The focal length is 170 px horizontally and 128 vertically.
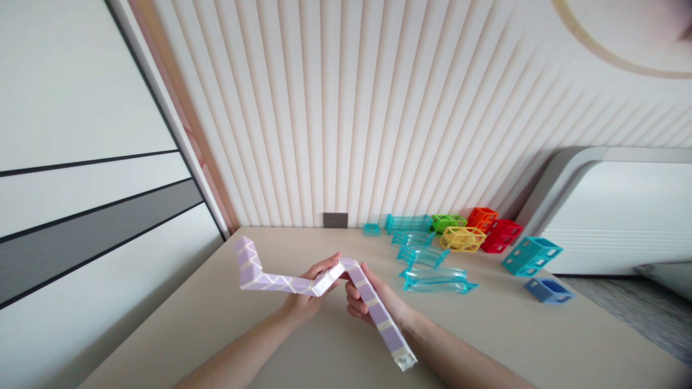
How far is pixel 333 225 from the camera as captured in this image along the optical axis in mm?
627

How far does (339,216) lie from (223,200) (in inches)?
16.26

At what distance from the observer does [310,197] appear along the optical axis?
56.3 centimetres

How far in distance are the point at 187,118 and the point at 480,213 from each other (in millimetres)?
931

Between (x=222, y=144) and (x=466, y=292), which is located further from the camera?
(x=222, y=144)

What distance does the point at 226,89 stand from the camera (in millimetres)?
381

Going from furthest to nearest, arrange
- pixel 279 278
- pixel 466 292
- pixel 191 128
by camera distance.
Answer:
pixel 191 128 → pixel 466 292 → pixel 279 278

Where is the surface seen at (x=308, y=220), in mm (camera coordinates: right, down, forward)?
(-121, 153, 622)

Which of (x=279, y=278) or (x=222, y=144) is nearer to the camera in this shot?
(x=279, y=278)

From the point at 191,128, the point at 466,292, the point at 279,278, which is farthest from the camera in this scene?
the point at 191,128

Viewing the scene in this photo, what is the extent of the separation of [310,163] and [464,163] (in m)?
0.448

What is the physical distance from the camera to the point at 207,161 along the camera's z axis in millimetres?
493

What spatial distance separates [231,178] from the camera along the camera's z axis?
529 millimetres

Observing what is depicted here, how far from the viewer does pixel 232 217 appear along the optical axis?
2.068 feet

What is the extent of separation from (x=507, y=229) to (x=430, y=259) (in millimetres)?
253

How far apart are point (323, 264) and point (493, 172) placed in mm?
582

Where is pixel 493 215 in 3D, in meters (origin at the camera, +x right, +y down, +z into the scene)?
(0.502, 0.112, 0.551)

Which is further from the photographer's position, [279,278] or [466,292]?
[466,292]

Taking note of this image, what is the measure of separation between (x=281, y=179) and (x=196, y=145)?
25.4 centimetres

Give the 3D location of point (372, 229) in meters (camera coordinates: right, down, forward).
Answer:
(0.111, 0.191, 0.603)

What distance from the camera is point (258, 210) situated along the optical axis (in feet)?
1.968

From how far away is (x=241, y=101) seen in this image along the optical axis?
39.5cm

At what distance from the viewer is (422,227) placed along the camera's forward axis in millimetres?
622
